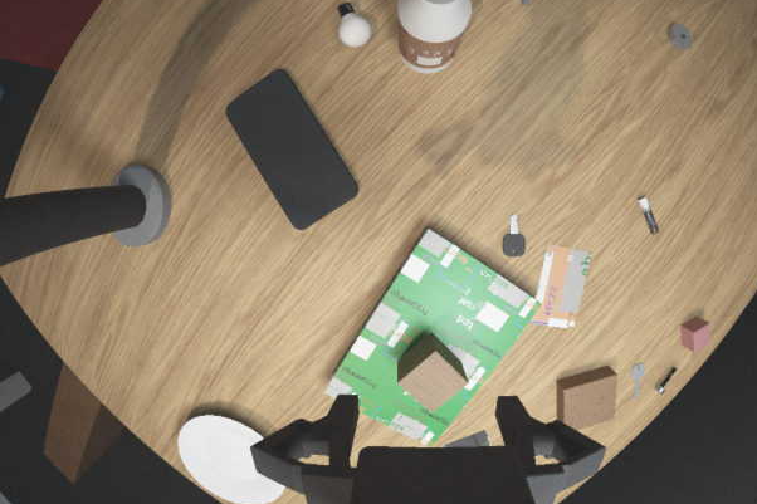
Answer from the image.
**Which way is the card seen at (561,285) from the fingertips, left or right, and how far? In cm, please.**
My estimate is 15.0 centimeters right.

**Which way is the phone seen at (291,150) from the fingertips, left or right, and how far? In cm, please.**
My estimate is 12.2 centimeters left.

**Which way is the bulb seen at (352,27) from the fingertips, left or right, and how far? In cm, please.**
My estimate is 6.1 centimeters left.

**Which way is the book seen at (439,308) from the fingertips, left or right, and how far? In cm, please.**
My estimate is 1.8 centimeters right.

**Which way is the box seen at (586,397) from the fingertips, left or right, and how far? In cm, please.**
My estimate is 19.3 centimeters right.

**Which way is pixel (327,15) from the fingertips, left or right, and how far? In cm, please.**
My estimate is 9.1 centimeters left.

